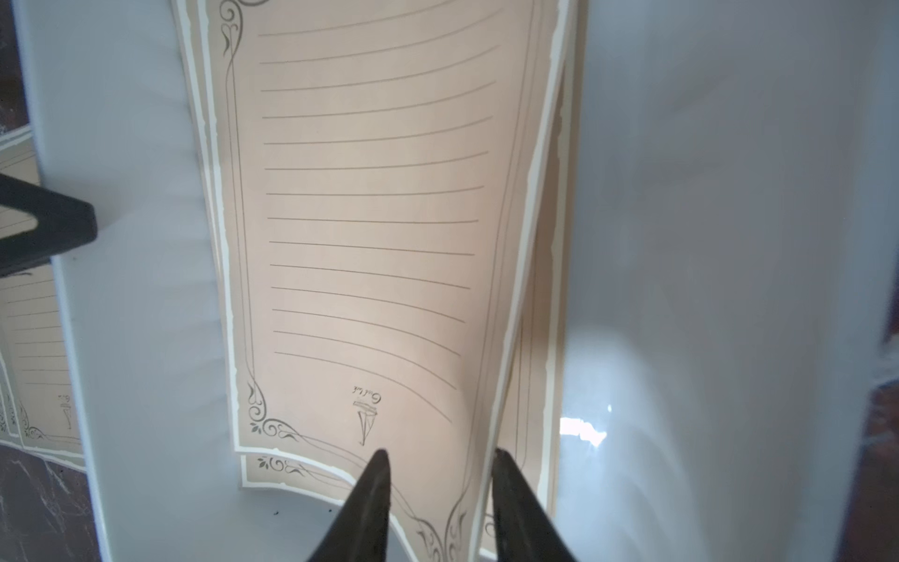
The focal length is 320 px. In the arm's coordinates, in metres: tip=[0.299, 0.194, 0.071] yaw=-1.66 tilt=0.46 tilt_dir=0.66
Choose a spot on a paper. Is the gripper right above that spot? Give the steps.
Paper: pixel (372, 114)
Where the gripper would land: (479, 386)
Error right in the image ≈ -0.049 m
Error up in the image ≈ 0.114 m
Image right, in the arm's axes = (cos(yaw), sin(yaw)) = (cos(-1.66), sin(-1.66)) = (-0.089, -0.996)
Image up, in the arm's axes = (-sin(yaw), cos(yaw)) = (0.996, -0.089)
Move = error right × image right + error up × image up = -0.049 × (-0.089, -0.996) + 0.114 × (0.996, -0.089) = (0.118, 0.039) m
Target = tip + move = (0.299, 0.194) + (0.118, 0.039) = (0.417, 0.233) m
Distance to move = √(0.118² + 0.039²) = 0.124 m
Lined up (within 0.02 m)? 0.124 ≥ 0.02, so no
